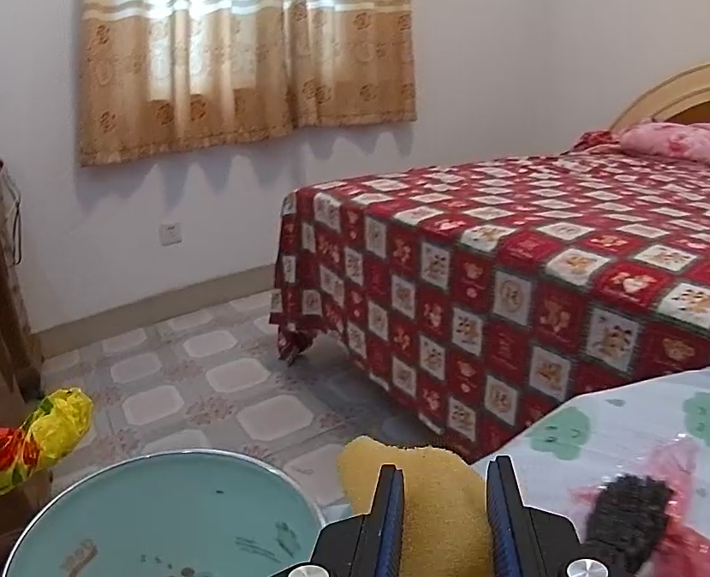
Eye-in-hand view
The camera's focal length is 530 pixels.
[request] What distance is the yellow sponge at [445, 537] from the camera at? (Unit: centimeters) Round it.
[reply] 10 centimeters
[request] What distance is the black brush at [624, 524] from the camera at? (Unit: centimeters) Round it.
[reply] 19 centimeters
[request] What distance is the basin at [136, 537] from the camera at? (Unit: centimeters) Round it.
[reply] 36 centimeters
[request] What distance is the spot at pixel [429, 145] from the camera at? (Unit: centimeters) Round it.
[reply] 264 centimeters
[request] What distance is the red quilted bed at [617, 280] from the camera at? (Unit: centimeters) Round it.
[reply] 65 centimeters
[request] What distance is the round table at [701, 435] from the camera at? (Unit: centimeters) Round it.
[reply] 30 centimeters
